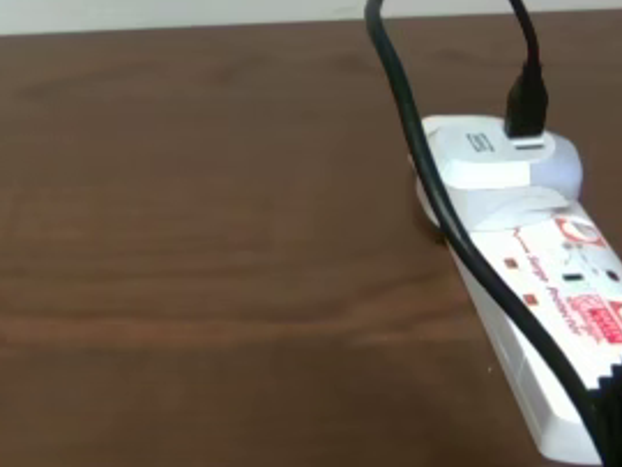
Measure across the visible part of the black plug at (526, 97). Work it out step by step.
Actual span: about 3.3 cm
Edges: (526, 65), (526, 136)
Apparent span = 136 - 65 = 71 px
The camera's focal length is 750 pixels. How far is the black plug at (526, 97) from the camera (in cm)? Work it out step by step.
Depth = focal length * actual span / apparent span = 750 * 3.3 / 71 = 34.9 cm
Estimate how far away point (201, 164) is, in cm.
44.5
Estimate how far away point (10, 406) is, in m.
0.301
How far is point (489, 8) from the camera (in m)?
0.609
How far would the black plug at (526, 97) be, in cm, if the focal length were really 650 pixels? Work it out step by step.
Depth = focal length * actual span / apparent span = 650 * 3.3 / 71 = 30.2 cm
